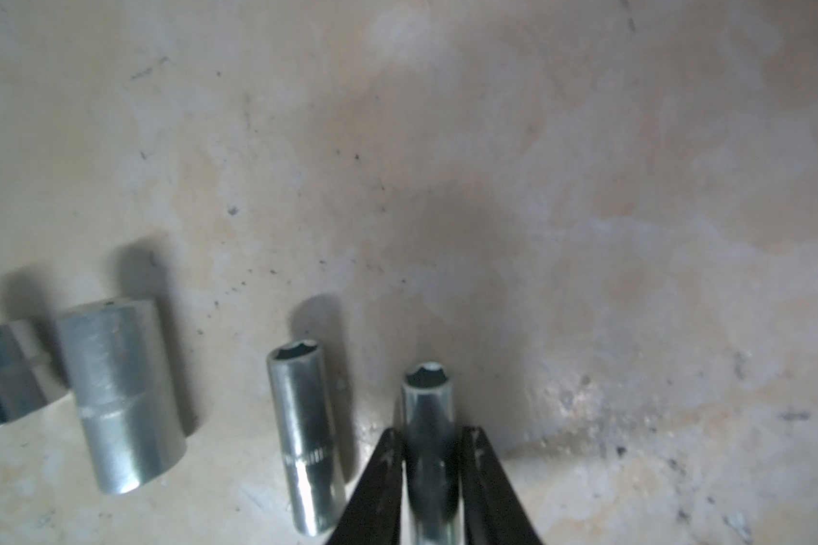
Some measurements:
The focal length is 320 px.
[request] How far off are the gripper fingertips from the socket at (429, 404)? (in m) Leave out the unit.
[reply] 0.021
